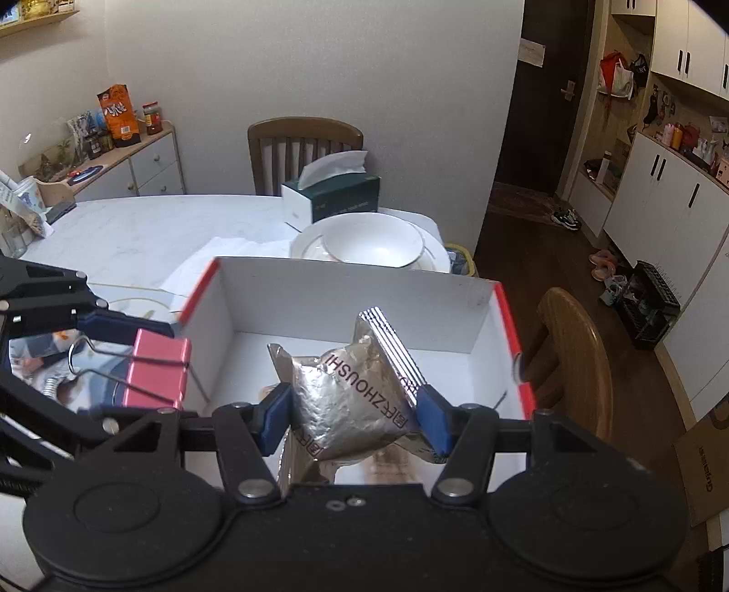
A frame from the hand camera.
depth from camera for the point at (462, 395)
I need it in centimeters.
33.1 centimeters.
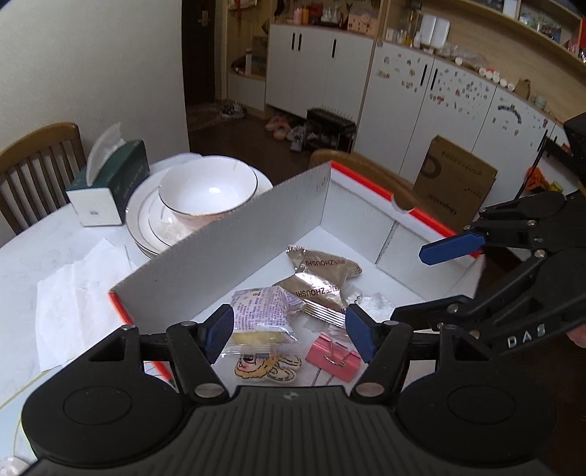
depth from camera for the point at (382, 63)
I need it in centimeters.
140.9 centimeters.
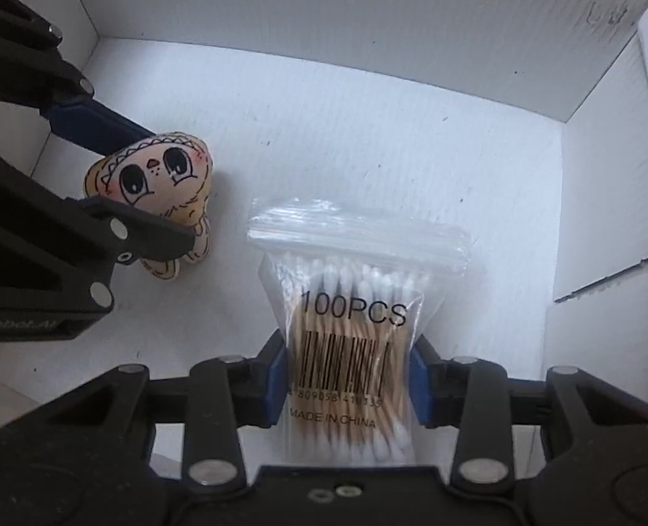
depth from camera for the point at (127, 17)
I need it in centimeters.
20.7 centimeters.
